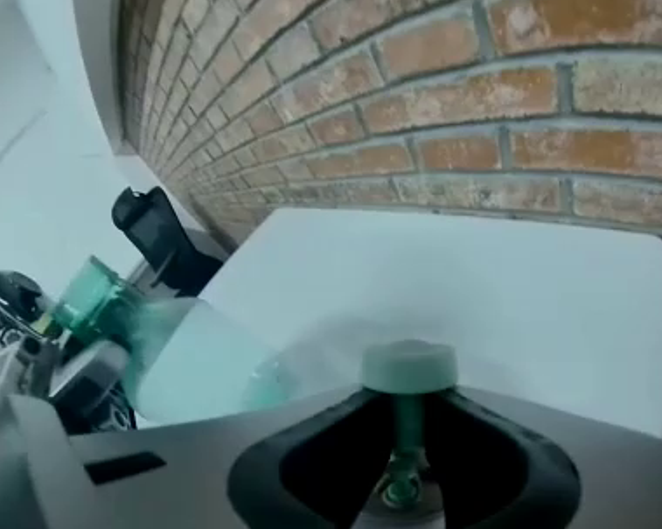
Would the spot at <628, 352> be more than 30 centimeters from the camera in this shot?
No.
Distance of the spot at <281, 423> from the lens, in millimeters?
78 millimeters.
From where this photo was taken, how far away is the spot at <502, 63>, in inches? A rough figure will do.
6 inches.
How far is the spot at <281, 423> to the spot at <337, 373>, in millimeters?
234 millimeters.
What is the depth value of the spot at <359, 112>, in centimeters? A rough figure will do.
32 centimeters.
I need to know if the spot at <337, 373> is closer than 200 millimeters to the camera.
No.
